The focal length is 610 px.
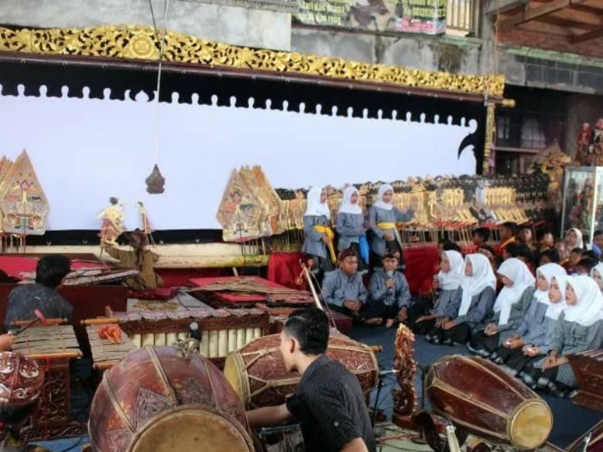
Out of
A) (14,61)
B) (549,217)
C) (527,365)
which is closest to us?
(527,365)

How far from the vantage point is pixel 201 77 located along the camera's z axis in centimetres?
790

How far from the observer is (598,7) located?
974 centimetres

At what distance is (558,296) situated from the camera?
5678 millimetres

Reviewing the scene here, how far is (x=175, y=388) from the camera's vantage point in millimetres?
2295

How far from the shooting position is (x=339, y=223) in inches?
323

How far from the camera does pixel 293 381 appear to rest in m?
3.68

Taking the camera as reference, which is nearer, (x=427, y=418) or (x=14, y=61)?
(x=427, y=418)

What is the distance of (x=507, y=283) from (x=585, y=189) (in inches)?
158

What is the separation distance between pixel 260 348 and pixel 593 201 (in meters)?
7.41

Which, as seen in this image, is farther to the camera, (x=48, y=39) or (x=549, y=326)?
(x=48, y=39)

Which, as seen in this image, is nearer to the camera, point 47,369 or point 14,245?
point 47,369

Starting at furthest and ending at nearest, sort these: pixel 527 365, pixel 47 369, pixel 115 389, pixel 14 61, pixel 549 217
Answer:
pixel 549 217, pixel 14 61, pixel 527 365, pixel 47 369, pixel 115 389

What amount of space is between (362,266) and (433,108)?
3.05 metres

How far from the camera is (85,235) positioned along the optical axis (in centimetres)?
739

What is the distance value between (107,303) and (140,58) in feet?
11.5

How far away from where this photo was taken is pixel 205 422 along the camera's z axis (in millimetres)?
2120

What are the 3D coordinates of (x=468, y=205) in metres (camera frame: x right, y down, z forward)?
(2.61, -0.32, 9.65)

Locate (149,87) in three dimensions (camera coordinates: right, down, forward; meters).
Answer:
(-1.92, -1.74, 7.67)

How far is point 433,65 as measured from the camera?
9673 mm

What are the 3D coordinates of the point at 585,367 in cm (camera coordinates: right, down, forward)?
(216, 107, 470)

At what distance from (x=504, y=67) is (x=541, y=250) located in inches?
152

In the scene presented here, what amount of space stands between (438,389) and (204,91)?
214 inches
